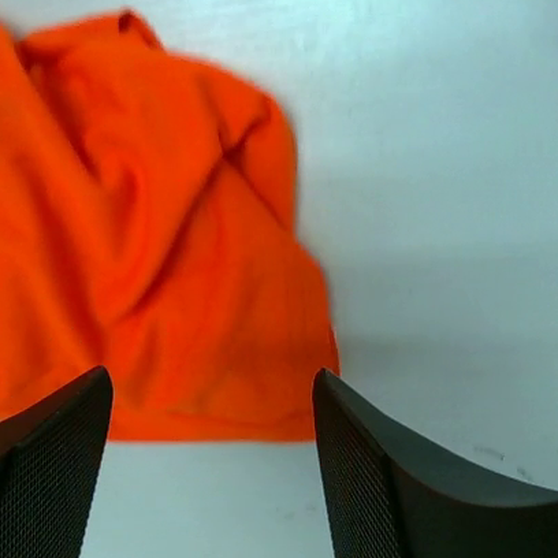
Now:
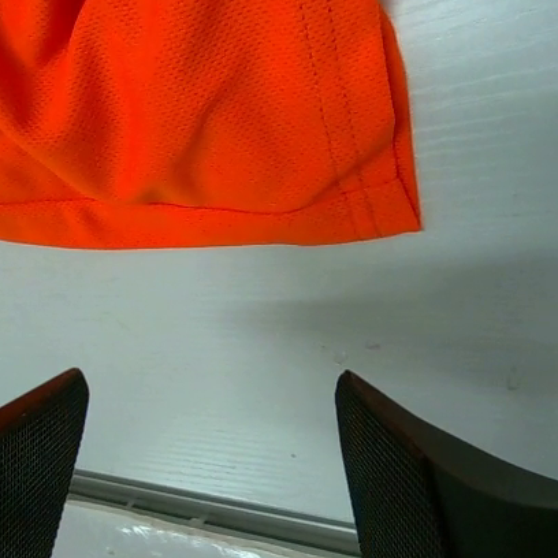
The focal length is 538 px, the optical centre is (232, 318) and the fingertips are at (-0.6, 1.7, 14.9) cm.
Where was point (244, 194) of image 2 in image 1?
[234, 409]
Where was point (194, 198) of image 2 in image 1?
[198, 411]
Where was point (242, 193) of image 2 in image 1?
[233, 408]
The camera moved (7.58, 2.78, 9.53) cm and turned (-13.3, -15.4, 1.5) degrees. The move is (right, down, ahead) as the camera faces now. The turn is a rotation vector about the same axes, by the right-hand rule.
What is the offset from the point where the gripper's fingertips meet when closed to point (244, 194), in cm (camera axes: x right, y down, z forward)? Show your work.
Same point in image 1: (234, 409)
Lens distortion: small
Without the rotation = (234, 409) rotated by (13.3, 15.4, -1.5) degrees = (383, 281)
Parallax in x = 383 - 244 = 139 px
Pixels from centre = 383 - 232 = 151 px
Depth = (focal length * move right - pixels from centre * move ahead) / parallax = (538 * 7.58 - 151 * 9.53) / 139 = (4078.04 - 1439.03) / 139 = 2639.01 / 139 = 19.0 cm
Right of the camera = (x - centre x) * depth / focal length = (244 - 232) * 19.0 / 538 = 0.4 cm
Down from the camera = (y - centre y) * depth / focal length = (194 - 318) * 19.0 / 538 = -4.4 cm
Offset = (right, down, depth) - fingertips = (0.4, -4.4, 19.0) - (-0.6, 1.7, 14.9) = (1.0, -6.1, 4.1) cm
Between the fingers? no
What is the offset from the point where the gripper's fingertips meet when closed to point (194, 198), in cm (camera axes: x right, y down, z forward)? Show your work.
Same point in image 1: (198, 411)
Lens distortion: small
Without the rotation = (198, 411) rotated by (13.3, 15.4, -1.5) degrees = (345, 284)
Parallax in x = 345 - 194 = 151 px
Pixels from centre = 345 - 232 = 113 px
Depth = (focal length * move right - pixels from centre * move ahead) / parallax = (538 * 7.58 - 113 * 9.53) / 151 = (4078.04 - 1076.89) / 151 = 3001.15 / 151 = 19.9 cm
Right of the camera = (x - centre x) * depth / focal length = (194 - 232) * 19.9 / 538 = -1.4 cm
Down from the camera = (y - centre y) * depth / focal length = (198 - 318) * 19.9 / 538 = -4.4 cm
Offset = (right, down, depth) - fingertips = (-1.4, -4.4, 19.9) - (-0.6, 1.7, 14.9) = (-0.8, -6.1, 5.0) cm
Between the fingers? no
